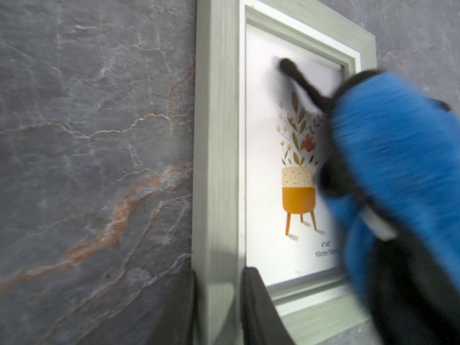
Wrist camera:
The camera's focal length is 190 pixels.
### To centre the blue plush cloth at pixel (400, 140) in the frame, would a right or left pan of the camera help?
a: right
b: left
a

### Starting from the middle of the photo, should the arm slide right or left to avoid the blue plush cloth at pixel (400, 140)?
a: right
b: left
b

